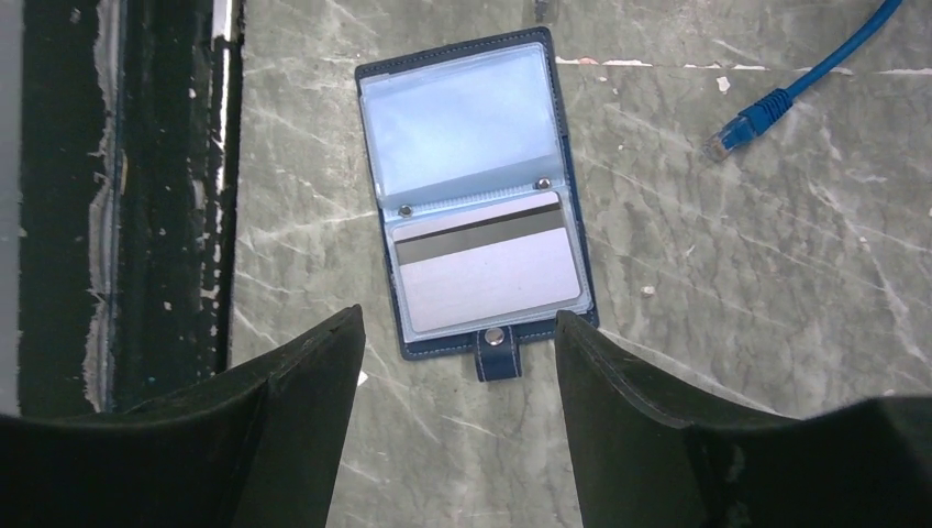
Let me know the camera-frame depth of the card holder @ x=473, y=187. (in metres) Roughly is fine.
~0.24 metres
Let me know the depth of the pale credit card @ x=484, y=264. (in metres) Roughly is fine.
~0.24 metres
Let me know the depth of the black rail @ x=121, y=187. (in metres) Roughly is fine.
~0.26 metres
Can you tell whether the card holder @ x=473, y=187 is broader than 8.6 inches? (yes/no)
no
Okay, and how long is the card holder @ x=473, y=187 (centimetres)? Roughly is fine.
~17 centimetres
